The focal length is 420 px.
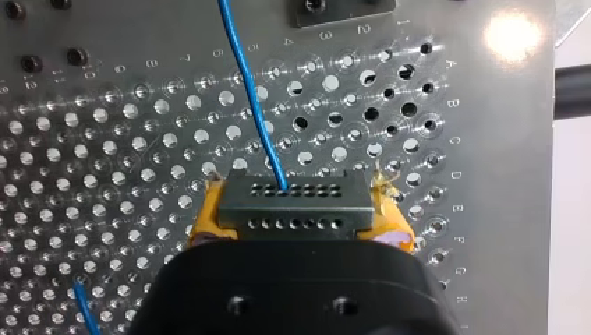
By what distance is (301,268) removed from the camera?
82 mm

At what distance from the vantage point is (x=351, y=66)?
0.23 metres

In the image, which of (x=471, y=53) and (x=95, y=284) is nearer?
(x=471, y=53)

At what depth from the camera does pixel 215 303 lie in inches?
2.90

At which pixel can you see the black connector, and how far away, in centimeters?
(292, 210), 11.2 centimeters

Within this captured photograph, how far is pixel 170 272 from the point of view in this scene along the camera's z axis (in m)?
0.08

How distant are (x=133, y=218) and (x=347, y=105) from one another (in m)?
0.16

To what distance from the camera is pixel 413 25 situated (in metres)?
0.23

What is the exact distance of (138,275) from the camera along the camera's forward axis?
285 mm

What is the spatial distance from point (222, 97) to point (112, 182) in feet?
0.31

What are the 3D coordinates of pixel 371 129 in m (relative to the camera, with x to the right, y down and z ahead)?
(0.043, -0.029, 0.244)

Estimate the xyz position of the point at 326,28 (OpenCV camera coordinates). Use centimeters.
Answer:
(1.6, -8.1, 22.6)

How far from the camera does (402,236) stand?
113 millimetres

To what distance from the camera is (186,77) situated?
24.4 centimetres

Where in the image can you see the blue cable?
[247, 84]

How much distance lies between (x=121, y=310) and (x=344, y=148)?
0.19 m

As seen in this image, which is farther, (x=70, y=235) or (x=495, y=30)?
(x=70, y=235)

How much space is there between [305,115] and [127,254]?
15.3 centimetres
